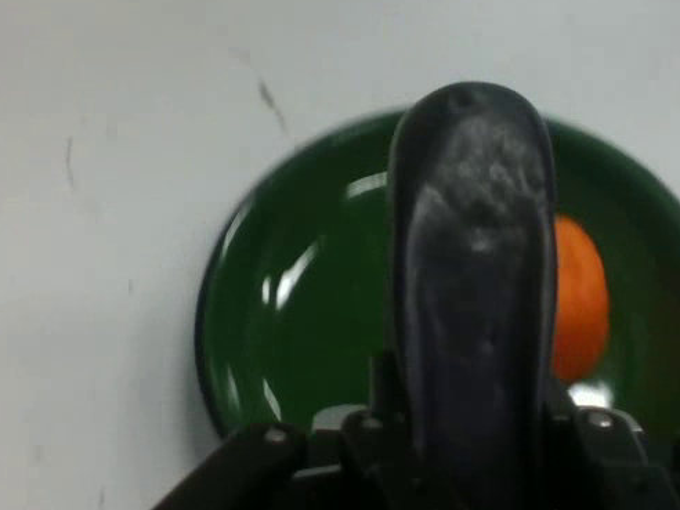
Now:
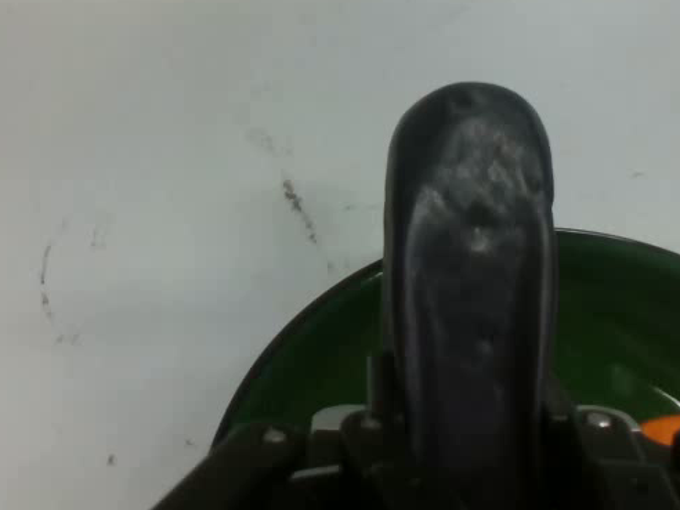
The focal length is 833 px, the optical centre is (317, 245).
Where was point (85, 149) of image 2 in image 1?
[95, 63]
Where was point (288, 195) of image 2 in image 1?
[263, 94]
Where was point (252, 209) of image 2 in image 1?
[234, 105]
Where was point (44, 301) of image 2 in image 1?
[70, 178]
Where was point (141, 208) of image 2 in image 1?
[144, 106]
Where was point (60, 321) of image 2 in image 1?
[83, 191]
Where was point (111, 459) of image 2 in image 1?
[130, 285]
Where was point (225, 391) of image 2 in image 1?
[217, 236]
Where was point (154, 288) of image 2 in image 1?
[157, 165]
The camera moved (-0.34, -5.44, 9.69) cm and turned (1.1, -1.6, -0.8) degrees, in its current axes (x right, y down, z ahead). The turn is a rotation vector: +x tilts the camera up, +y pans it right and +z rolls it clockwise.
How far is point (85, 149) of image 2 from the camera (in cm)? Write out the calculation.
Match in image 1: (95, 63)
Lens distortion: small
Corrected for the turn = (95, 63) rotated by (-1.1, 1.6, 0.8) degrees = (123, 78)
Shift in y = 78 - 149 = -71 px
Pixels from centre = 78 - 245 = -167 px
Depth = (focal length * move down - pixels from centre * move ahead) / shift = (833 * (-5.44) - (-167) * 9.69) / (-71) = (-4531.52 - (-1618.23)) / (-71) = -2913.29 / (-71) = 41.0 cm
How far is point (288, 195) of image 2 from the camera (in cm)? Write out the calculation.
Match in image 1: (263, 94)
Lens distortion: small
Corrected for the turn = (263, 94) rotated by (-1.1, 1.6, 0.8) degrees = (288, 110)
Shift in y = 110 - 195 = -85 px
Pixels from centre = 110 - 245 = -135 px
Depth = (focal length * move down - pixels from centre * move ahead) / shift = (833 * (-5.44) - (-135) * 9.69) / (-85) = (-4531.52 - (-1308.15)) / (-85) = -3223.37 / (-85) = 37.9 cm
